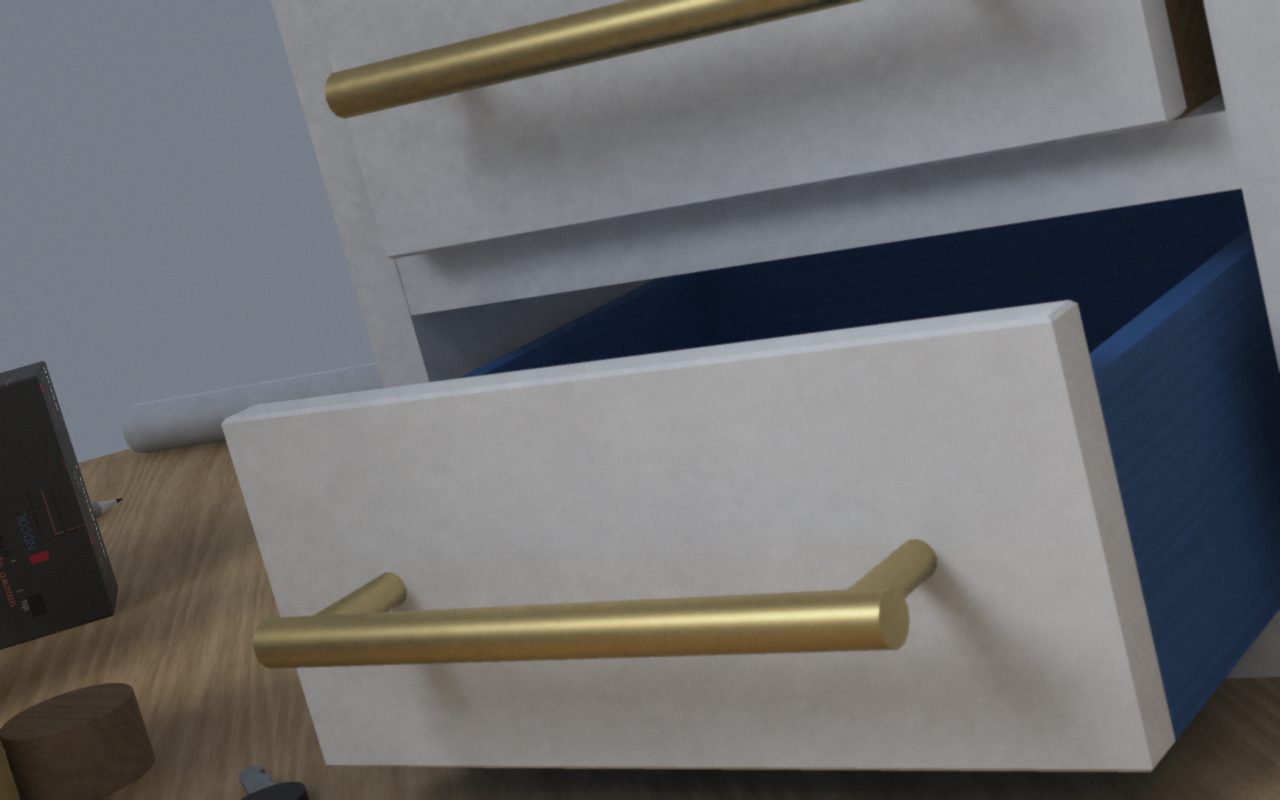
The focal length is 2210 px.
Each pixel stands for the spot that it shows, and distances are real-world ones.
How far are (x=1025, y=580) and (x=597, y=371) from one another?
97 mm

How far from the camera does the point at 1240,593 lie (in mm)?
451

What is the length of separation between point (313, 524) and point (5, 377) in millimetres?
337

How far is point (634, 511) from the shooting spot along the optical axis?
450 mm

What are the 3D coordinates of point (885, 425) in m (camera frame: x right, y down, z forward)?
(0.046, 0.005, 0.411)

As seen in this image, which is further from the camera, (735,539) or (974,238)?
(974,238)

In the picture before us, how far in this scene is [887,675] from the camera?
42.8cm

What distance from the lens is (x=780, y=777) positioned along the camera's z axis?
1.616 ft

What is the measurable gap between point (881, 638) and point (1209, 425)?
0.103 m

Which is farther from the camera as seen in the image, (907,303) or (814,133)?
(907,303)

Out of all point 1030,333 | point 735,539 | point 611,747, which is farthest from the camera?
point 611,747

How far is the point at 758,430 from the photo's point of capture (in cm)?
42.7

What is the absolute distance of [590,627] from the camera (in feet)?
1.375

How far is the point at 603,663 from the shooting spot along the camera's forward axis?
0.467 meters

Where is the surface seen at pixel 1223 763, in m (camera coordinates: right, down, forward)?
(0.116, 0.072, 0.441)

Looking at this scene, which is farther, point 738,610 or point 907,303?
point 907,303

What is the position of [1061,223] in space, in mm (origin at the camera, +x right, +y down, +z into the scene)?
(112, -47, 587)

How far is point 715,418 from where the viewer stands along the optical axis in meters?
0.431

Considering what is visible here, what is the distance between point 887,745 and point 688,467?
6.7cm

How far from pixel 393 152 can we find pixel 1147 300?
20.0 centimetres

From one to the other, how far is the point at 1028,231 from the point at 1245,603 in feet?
0.544

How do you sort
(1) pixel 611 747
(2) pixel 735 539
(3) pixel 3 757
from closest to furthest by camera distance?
(2) pixel 735 539 < (1) pixel 611 747 < (3) pixel 3 757

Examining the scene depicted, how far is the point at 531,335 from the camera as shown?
0.616m
